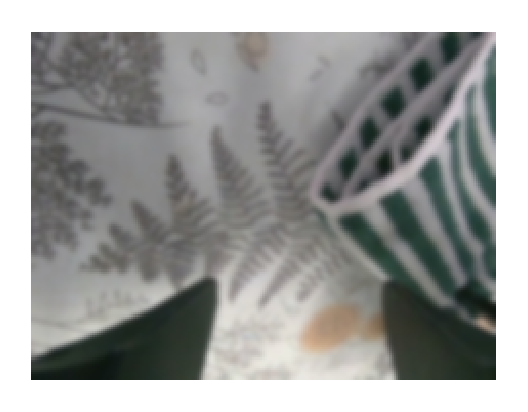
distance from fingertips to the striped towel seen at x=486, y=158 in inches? roughly 4.2 inches
